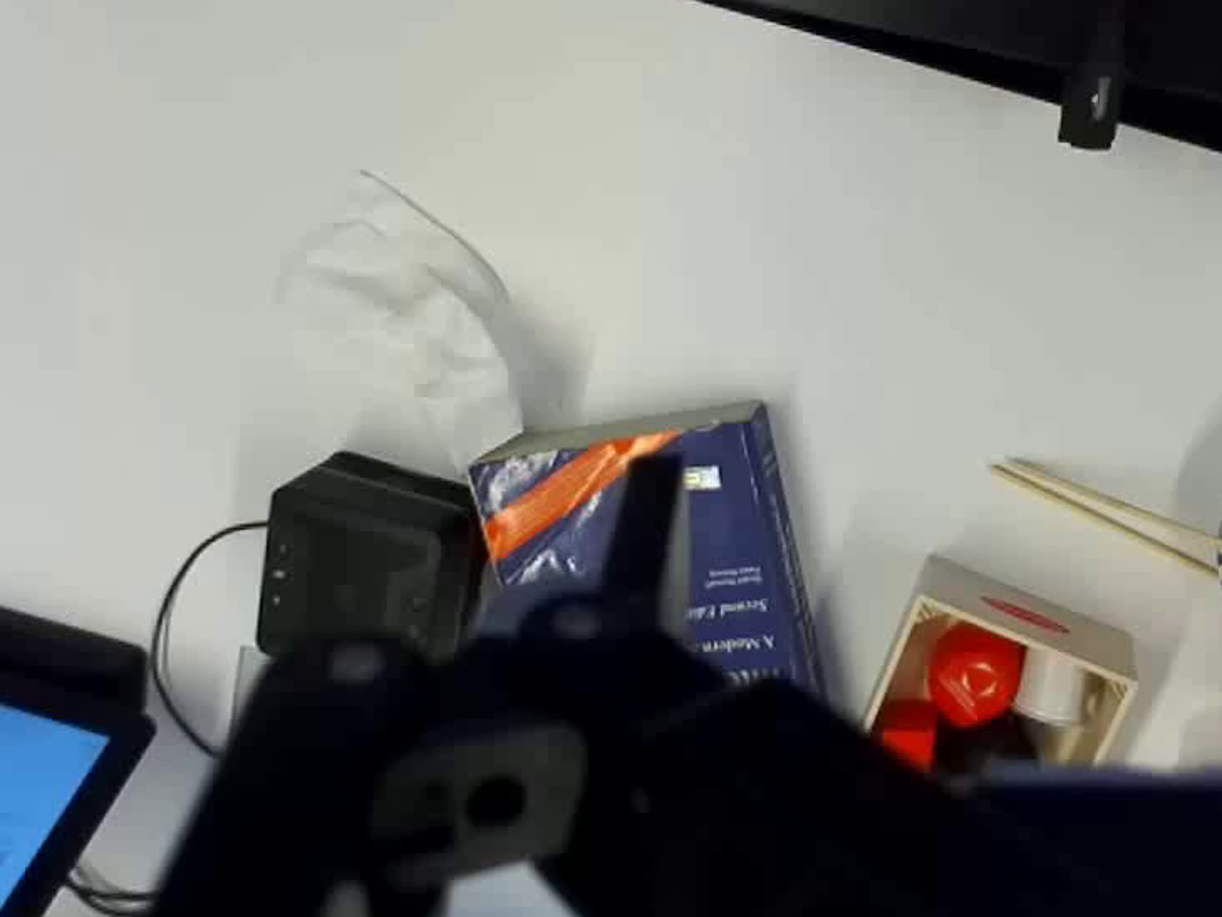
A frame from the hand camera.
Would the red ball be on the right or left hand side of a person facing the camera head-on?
left

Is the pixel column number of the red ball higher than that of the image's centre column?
yes

